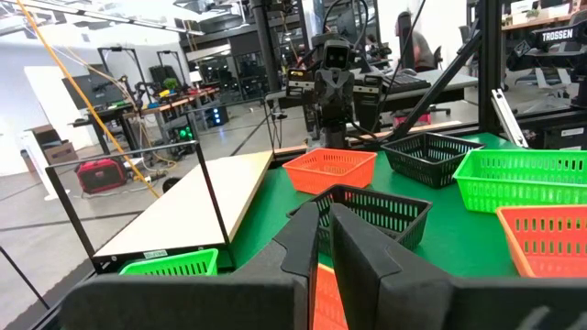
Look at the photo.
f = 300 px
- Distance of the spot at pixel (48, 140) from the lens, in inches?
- ~174 in
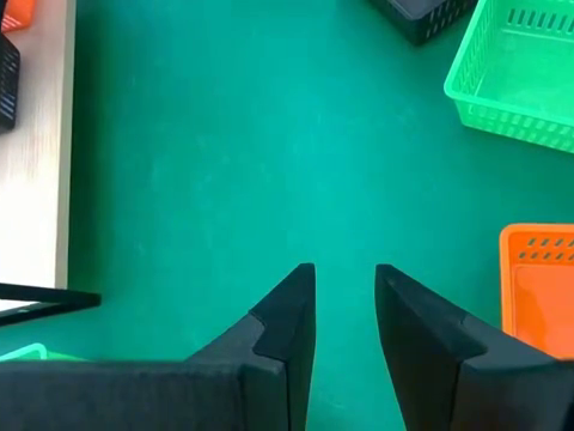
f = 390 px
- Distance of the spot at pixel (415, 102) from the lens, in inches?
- ~12 in
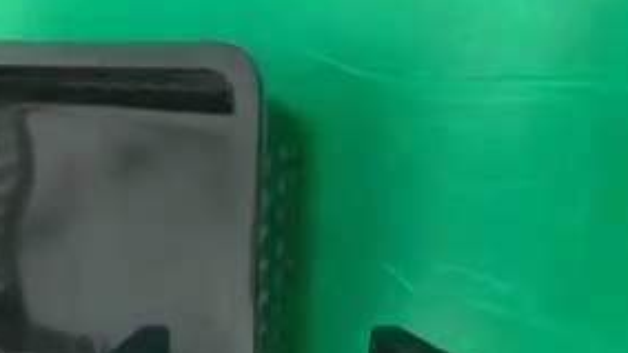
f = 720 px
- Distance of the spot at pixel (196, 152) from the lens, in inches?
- ~7 in
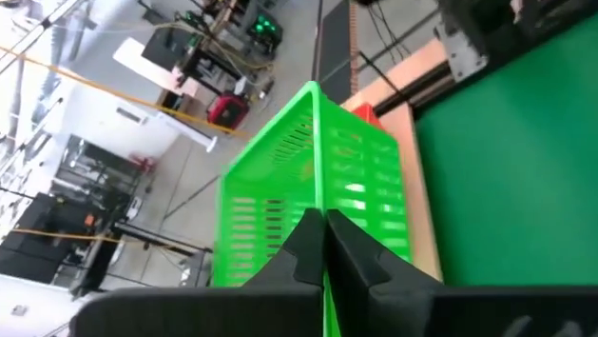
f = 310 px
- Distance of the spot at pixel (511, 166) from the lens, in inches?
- ~16 in
